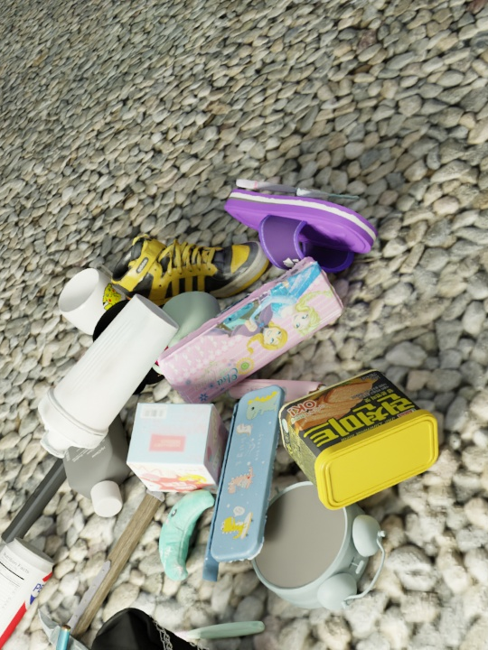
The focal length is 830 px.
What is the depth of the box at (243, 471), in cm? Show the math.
Opposite edges: (248, 391), (215, 579)
Real span parallel to the image plane ≈ 21.1 cm
Span in the image = √((248 − 215)² + (579 − 391)²) = 191 px
Distance from the camera = focal length × real span / span in the image = 830 × 21.1 / 191 = 91.7 cm
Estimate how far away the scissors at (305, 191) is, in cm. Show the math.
Opposite edges: (235, 183), (360, 198)
Real span parallel to the image plane ≈ 17.0 cm
Span in the image = √((360 − 235)² + (198 − 183)²) = 126 px
Distance from the camera = focal length × real span / span in the image = 830 × 17.0 / 126 = 112.0 cm
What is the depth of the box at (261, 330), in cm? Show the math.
Opposite edges: (169, 384), (329, 280)
Real span parallel to the image plane ≈ 23.7 cm
Span in the image = √((329 − 169)² + (384 − 280)²) = 191 px
Distance from the camera = focal length × real span / span in the image = 830 × 23.7 / 191 = 103.0 cm
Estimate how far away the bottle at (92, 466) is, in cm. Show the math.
Opposite edges: (115, 418), (114, 515)
Real span parallel to the image plane ≈ 13.0 cm
Span in the image = √((115 − 114)² + (515 − 418)²) = 97 px
Distance from the camera = focal length × real span / span in the image = 830 × 13.0 / 97 = 111.2 cm
